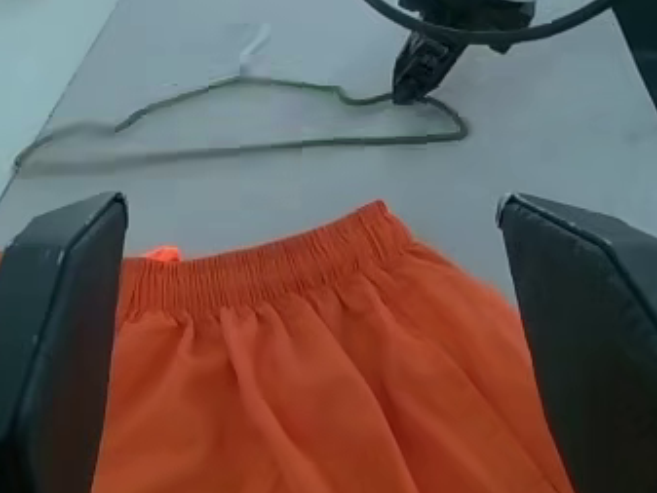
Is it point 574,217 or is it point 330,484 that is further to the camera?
point 330,484

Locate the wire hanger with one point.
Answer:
[203, 125]

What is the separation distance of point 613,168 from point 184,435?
244 mm

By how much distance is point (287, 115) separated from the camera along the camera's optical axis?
483 millimetres

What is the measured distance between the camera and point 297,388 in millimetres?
302

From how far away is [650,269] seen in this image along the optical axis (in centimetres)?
7.8

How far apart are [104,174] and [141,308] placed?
0.154 metres

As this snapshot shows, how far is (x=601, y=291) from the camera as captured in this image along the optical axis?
0.264 ft

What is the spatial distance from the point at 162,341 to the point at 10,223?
6.95 inches

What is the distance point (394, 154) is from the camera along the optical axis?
435mm

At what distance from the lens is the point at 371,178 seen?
1.385 feet

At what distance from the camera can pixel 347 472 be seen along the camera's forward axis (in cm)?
27.2

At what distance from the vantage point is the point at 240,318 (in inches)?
13.33

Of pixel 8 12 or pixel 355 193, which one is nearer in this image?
pixel 355 193

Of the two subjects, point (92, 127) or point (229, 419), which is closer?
point (229, 419)

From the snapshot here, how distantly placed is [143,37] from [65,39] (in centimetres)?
8.2

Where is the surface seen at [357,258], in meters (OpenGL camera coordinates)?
(0.012, -0.005, -0.347)

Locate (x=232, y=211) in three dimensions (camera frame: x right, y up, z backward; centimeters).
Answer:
(-5.4, 2.0, -42.3)
